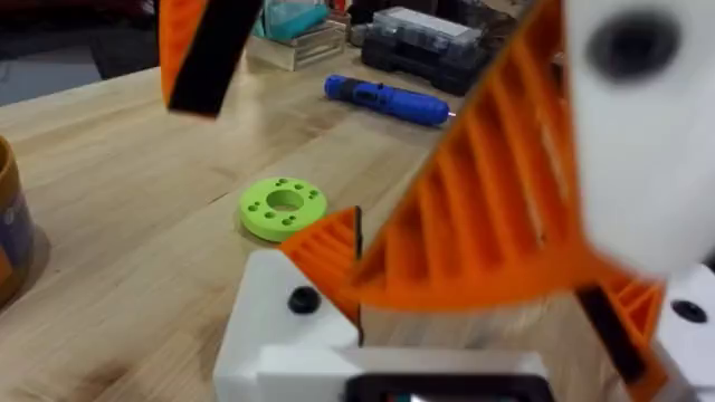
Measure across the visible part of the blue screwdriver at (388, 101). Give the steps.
Physical size ≈ 4.2 cm
Edge pixels: (385, 113), (392, 87)
Apparent size = sqrt((392 - 385)^2 + (113 - 87)^2) = 27 px
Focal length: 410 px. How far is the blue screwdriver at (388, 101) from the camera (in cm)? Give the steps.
Distance = focal length * physical size / apparent size = 410 * 4.2 / 27 = 63.8 cm
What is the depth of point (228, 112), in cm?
59.2
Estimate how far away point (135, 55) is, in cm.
213.6
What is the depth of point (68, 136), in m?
0.478
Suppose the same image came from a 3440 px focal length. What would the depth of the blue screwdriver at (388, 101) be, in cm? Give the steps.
Distance = focal length * physical size / apparent size = 3440 * 4.2 / 27 = 535.1 cm
